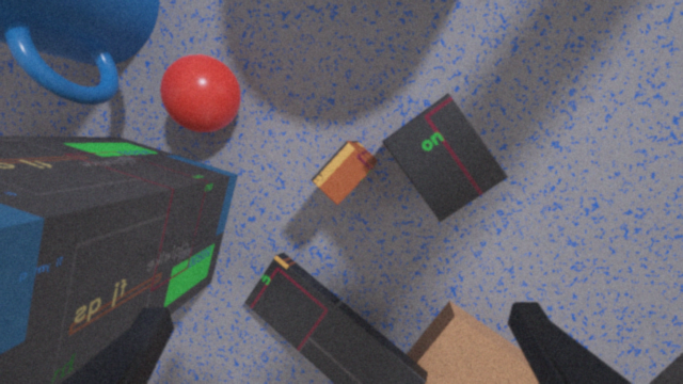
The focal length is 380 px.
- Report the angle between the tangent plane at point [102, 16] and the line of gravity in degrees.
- 0 degrees
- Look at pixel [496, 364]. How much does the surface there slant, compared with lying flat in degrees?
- 0 degrees
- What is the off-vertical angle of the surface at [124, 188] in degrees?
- 0 degrees
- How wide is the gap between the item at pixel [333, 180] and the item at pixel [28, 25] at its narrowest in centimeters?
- 13 cm
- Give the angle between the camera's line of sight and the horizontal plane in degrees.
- 79 degrees
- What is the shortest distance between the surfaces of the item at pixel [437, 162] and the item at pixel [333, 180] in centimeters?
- 1 cm
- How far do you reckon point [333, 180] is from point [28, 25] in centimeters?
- 17 cm
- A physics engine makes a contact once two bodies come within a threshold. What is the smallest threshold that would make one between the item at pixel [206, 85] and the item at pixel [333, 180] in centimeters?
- 7 cm
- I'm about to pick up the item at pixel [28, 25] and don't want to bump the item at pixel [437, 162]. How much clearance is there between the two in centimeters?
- 16 cm
